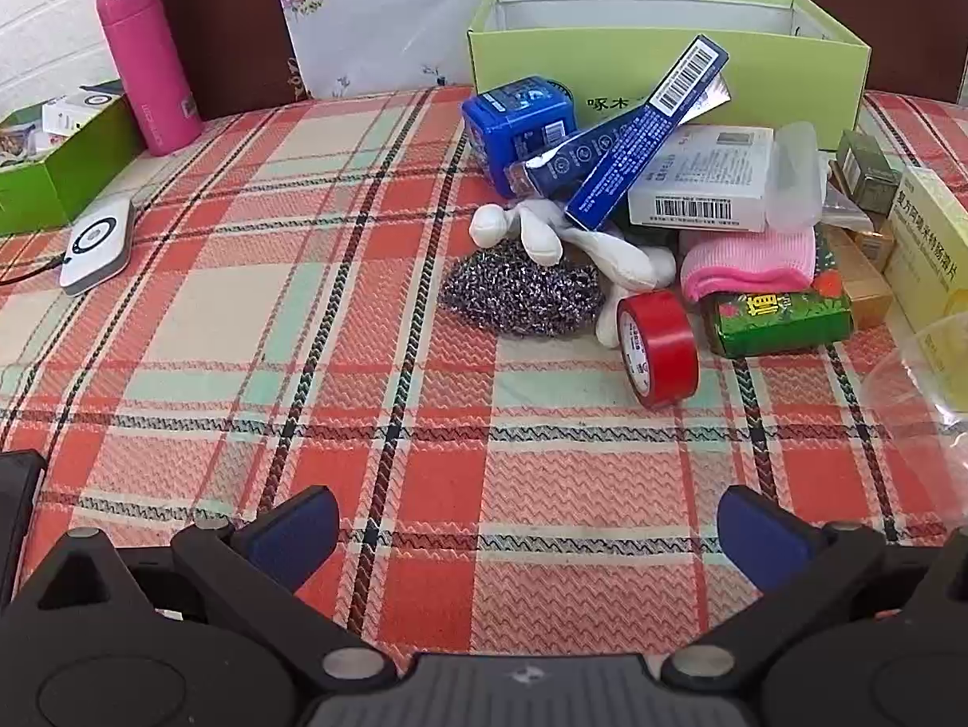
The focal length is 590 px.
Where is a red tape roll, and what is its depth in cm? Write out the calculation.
Pixel: (656, 336)
Edges: (647, 292), (669, 402)
Size in pixels = sqrt((669 - 647)^2 + (402 - 292)^2) = 112 px
Actual size ≈ 4.5 cm
Depth = focal length * actual size / size in pixels = 590 * 4.5 / 112 = 23.7 cm
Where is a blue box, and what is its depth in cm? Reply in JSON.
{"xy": [510, 124], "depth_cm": 32.9}
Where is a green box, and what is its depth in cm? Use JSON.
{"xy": [607, 37], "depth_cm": 34.3}
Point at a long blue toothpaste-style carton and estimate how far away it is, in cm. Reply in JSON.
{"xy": [705, 59], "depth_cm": 24.5}
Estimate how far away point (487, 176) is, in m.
0.364
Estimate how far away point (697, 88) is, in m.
0.248
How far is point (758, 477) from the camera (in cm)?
22.2
